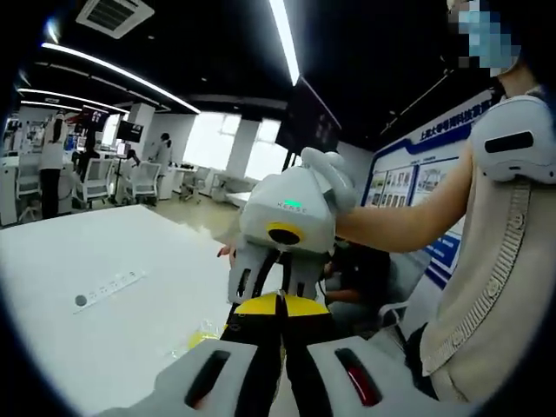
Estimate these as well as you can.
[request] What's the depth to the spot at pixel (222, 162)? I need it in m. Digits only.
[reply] 5.034
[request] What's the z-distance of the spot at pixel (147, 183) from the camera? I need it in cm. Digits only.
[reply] 242.2
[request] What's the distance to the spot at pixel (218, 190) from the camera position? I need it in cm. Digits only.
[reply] 480.8
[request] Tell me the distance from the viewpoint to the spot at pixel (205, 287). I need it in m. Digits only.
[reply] 0.508
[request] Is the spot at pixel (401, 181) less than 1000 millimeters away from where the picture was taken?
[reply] no
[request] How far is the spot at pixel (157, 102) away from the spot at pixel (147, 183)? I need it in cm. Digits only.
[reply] 419.3
